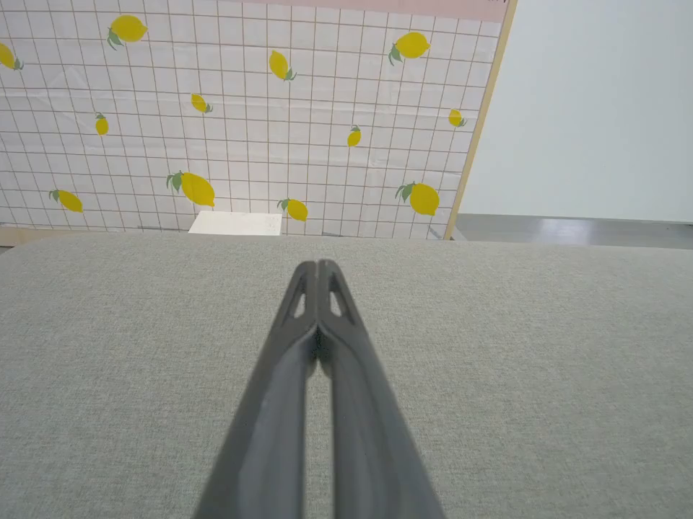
Input: What's the distance from my viewpoint to the spot at pixel (424, 83)? Round it. Don't use digits.
Output: eighty-two centimetres
Input: Not the pixel distance, the real one: how far is the spot at pixel (79, 484) from the spot at pixel (12, 132)? Round it. Don't use digits.
Output: ninety-nine centimetres
Input: Is the spot at pixel (437, 81) less than 60 centimetres out from the lens? Answer yes or no.
Output: no
Input: Work out how far the spot at pixel (12, 132) is from the camera's viewpoint. Round it. Don't use digits.
Output: seventy-five centimetres
Input: The spot at pixel (79, 484) and the spot at pixel (126, 386): which is further from the camera?
Output: the spot at pixel (126, 386)
Input: In this picture, how far from the camera is the spot at pixel (484, 267)? Round it. Don't use digits.
Output: forty-one centimetres
Input: Taking depth into account, what's the distance between the spot at pixel (424, 83) and the spot at pixel (50, 162)? Round it. Don't use digits.
Output: ninety-five centimetres
Input: Work out how far the spot at pixel (50, 162) is from the camera's viewpoint. Round it. Don't use digits.
Output: eighty centimetres
